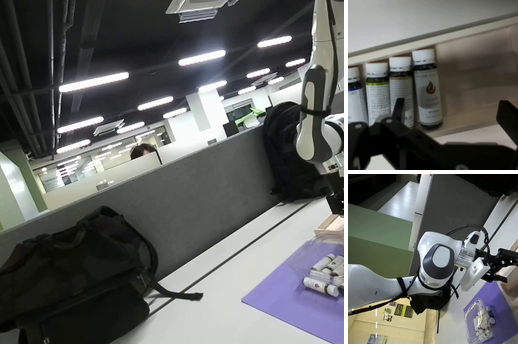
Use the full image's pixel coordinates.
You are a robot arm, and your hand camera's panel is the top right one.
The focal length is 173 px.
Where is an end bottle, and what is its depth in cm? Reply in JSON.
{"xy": [429, 94], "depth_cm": 17.2}
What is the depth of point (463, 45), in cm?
18.2
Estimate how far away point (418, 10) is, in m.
0.177
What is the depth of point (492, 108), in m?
0.194
